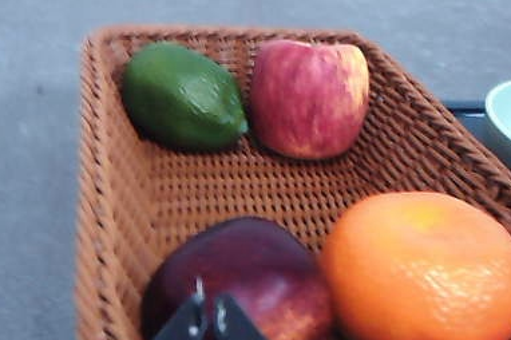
| grip width for the red apple seen at (x=309, y=89) | 7 cm. |
| the wicker basket z distance from camera | 33 cm. |
